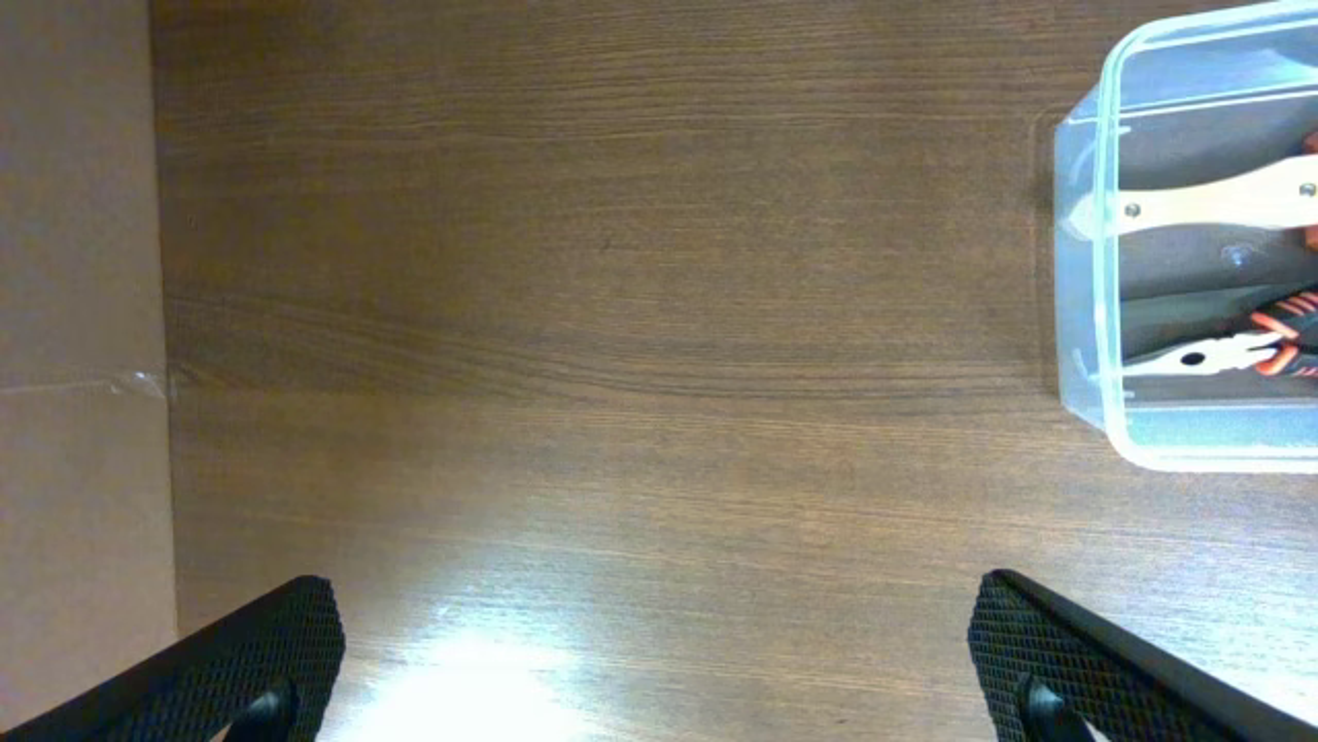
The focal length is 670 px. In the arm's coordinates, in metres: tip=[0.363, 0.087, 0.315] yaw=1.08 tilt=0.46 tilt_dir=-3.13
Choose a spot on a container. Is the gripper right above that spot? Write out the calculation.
Container: at (1197, 112)
Spot straight below the gripper: (783, 404)
Error right in the image ~ 0.213 m
Error up in the image ~ 0.162 m
Image right, in the arm's axes = (cos(yaw), sin(yaw)) = (cos(1.08), sin(1.08)) = (0.471, 0.882)
Image up, in the arm's axes = (-sin(yaw), cos(yaw)) = (-0.882, 0.471)
Move = error right * image right + error up * image up = 0.213 * (0.471, 0.882) + 0.162 * (-0.882, 0.471) = (-0.043, 0.264) m
Goal = tip + move = (0.363, 0.087) + (-0.043, 0.264) = (0.320, 0.351) m
Length of the move = sqrt((-0.043)**2 + 0.264**2) = 0.267 m
Lined up (within 0.02 m)? 0.267 >= 0.02, so no
